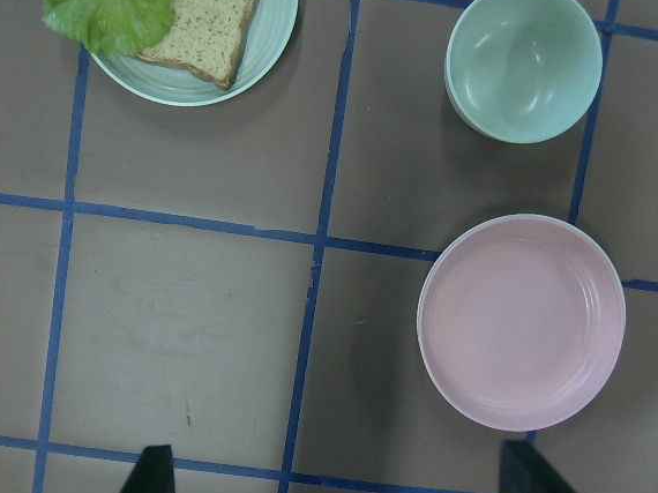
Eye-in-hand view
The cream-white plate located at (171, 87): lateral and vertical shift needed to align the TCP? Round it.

Go 5 inches left and 7 inches up.

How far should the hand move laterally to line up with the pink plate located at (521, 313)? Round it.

8 inches right, approximately.

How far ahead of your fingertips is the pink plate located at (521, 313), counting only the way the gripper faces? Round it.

Estimated 15 inches.

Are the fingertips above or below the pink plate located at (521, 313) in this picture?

In the picture, the fingertips are below the pink plate located at (521, 313).

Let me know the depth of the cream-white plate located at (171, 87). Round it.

20 inches.

